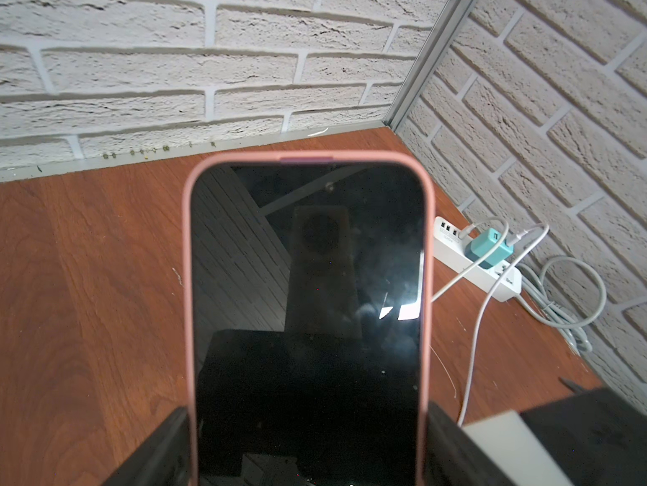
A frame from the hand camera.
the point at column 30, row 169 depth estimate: 31cm
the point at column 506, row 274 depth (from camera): 44cm
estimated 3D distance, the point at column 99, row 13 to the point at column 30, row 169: 18cm
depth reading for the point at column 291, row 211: 8cm
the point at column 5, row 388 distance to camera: 21cm
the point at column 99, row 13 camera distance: 26cm
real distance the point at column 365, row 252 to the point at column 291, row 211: 2cm
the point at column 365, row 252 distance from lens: 8cm
